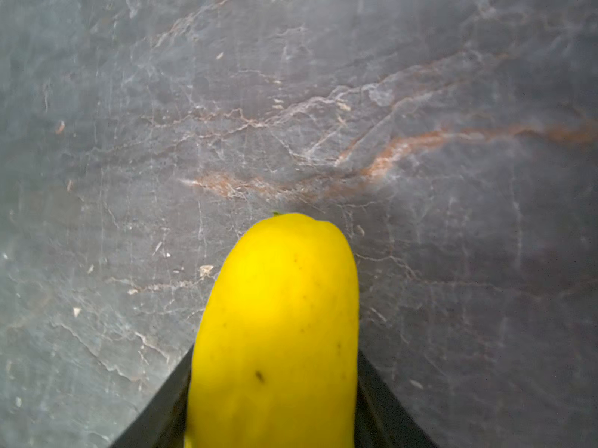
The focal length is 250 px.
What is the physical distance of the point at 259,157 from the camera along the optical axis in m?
0.119

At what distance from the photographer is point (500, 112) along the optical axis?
10.0 centimetres

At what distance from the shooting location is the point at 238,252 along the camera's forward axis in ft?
0.260

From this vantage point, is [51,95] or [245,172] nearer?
[245,172]

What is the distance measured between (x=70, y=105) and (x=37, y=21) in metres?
0.083

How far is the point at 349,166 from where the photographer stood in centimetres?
11.0

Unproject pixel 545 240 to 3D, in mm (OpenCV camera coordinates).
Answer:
(84, 5, 95)

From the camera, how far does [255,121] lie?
0.396ft

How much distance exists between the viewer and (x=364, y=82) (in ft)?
0.364

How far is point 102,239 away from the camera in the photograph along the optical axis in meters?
0.136

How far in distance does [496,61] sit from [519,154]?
0.035m

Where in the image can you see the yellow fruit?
(276, 329)

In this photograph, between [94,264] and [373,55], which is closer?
[373,55]

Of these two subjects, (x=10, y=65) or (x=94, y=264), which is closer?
(x=94, y=264)

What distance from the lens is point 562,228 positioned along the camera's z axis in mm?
94

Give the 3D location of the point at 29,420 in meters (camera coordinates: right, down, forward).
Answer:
(-0.160, 0.110, 0.138)

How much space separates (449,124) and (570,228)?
5.0cm

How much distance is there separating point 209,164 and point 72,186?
99 millimetres
